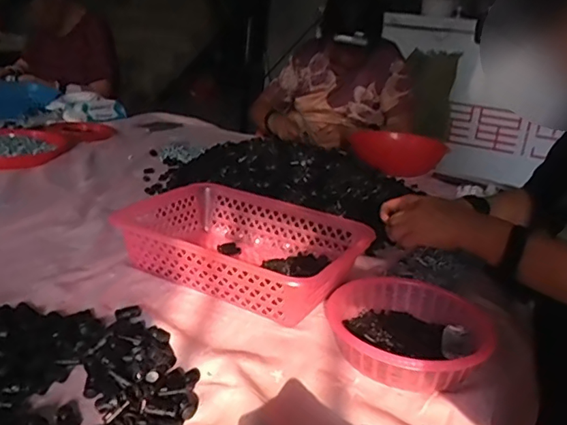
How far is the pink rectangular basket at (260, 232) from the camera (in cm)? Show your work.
Endpoints: (114, 212), (336, 286)
Actual size ≈ 31.7 cm
Size in the image = √((336 - 114)² + (286 - 212)²) = 234 px
Focal length ≈ 530 px
Depth = focal length · actual size / size in the image = 530 · 31.7 / 234 = 71.8 cm
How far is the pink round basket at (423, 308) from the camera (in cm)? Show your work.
Endpoints: (324, 304), (495, 347)
Actual size ≈ 19.2 cm
Size in the image = √((495 - 324)² + (347 - 304)²) = 176 px
Depth = focal length · actual size / size in the image = 530 · 19.2 / 176 = 57.8 cm
